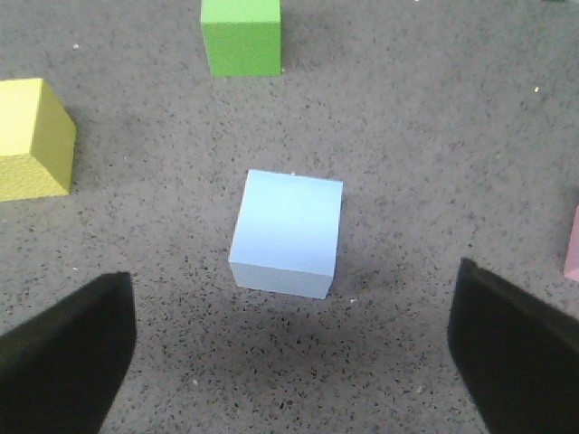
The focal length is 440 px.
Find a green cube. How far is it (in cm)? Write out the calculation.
Pixel: (240, 36)
Opposite edges: (204, 38), (281, 38)
Size in pixels = 281 - 204 = 77 px
Real size ≈ 6.1 cm
Depth = focal length * real size / size in pixels = 440 * 6.1 / 77 = 34.9 cm
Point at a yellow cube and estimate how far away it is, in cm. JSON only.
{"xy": [32, 136], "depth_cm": 28.7}
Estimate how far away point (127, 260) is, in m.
0.31
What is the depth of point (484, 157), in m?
0.35
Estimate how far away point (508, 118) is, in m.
0.37
